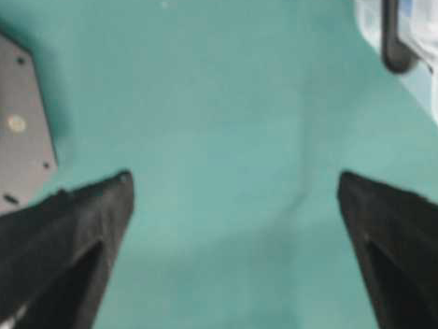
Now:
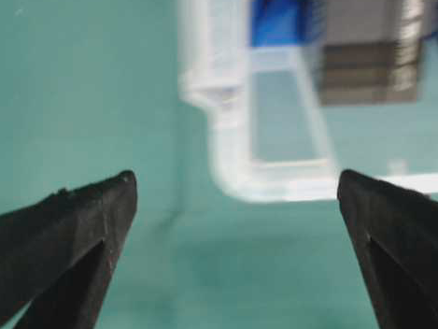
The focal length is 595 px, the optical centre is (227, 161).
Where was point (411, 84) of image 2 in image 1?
out of view
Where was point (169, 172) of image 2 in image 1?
[297, 155]
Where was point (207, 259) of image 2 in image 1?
[328, 240]
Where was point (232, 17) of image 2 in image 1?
out of view
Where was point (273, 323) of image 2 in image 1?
hidden
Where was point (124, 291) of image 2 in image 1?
[246, 281]
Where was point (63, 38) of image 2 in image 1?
[204, 29]
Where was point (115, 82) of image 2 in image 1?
[250, 69]
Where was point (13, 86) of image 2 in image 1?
[151, 81]
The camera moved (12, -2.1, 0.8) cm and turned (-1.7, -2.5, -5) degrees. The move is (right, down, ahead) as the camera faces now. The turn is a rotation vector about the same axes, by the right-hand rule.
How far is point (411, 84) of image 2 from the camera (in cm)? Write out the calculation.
Same point in image 1: out of view, so can't triangulate
Depth: about 29.7 cm
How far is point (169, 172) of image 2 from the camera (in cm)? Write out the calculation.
Same point in image 1: (297, 155)
Lens distortion: small
Corrected for the turn = (297, 155) rotated by (1.7, 2.5, 5) degrees = (325, 145)
Shift in x = 325 - 169 = 156 px
Pixels from centre = 325 - 227 = 98 px
Depth = (focal length * move right - pixels from centre * move ahead) / shift = (595 * 12 - 98 * 0.8) / 156 = (7140 - 78.4) / 156 = 7061.6 / 156 = 45.3 cm
